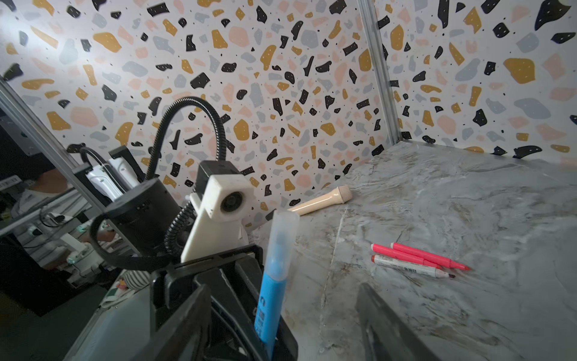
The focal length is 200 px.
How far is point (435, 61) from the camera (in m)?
0.562
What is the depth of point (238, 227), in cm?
18.0
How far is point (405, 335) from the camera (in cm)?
6.1
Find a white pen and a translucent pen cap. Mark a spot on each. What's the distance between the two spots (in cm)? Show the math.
White pen: pixel (385, 261), depth ≈ 39.0 cm
Translucent pen cap: pixel (285, 220), depth ≈ 11.2 cm
Offset across the image ≈ 23.3 cm
Depth offset = 39.0 - 11.2 = 27.8 cm
Total distance = sqrt(offset across the image^2 + depth offset^2) = sqrt(23.3^2 + 27.8^2) = 36.3 cm
